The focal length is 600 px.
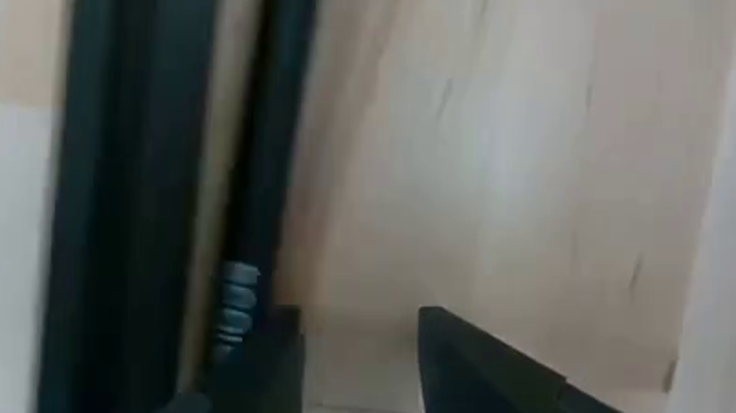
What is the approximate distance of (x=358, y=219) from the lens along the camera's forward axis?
4.42 inches

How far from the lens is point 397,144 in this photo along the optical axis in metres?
0.114

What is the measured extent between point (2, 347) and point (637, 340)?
0.119m

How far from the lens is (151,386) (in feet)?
0.308

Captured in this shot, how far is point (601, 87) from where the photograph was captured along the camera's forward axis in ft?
0.397

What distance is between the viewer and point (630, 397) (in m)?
0.125

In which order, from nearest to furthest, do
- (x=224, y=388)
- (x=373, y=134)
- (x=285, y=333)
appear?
(x=224, y=388) < (x=285, y=333) < (x=373, y=134)

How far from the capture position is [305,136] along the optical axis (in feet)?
0.355

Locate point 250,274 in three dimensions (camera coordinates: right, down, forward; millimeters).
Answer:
(-21, 12, 103)

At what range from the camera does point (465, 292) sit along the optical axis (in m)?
0.117

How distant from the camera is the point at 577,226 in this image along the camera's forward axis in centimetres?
12.1

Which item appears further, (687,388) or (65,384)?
(687,388)

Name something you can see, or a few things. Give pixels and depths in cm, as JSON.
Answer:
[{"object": "dark rail", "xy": [127, 151], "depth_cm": 9.0}, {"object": "black pen", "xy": [263, 133], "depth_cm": 10.2}]

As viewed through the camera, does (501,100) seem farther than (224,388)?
Yes

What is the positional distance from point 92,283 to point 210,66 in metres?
0.040

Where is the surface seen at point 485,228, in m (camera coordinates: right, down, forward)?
(0.022, 0.004, 0.118)

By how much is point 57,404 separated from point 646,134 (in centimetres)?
11.9
